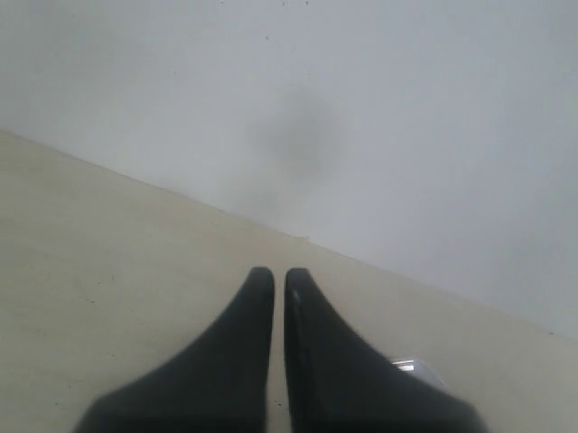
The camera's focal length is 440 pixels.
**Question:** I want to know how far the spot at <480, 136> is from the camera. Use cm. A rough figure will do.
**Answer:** Around 73 cm.

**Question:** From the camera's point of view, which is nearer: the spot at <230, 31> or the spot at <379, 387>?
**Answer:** Closer: the spot at <379, 387>

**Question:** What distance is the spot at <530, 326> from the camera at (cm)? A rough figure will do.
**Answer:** Roughly 99 cm from the viewpoint.

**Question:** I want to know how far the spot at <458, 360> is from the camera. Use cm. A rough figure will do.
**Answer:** 70 cm or so.

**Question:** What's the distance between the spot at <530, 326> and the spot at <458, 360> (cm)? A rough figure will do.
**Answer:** About 39 cm, straight-line.

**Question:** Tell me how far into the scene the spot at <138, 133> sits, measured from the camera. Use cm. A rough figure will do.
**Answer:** That's 66 cm.

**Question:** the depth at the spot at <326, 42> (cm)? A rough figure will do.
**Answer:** Somewhere near 62 cm.

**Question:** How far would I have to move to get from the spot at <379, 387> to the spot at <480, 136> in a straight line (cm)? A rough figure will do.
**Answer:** Around 73 cm.

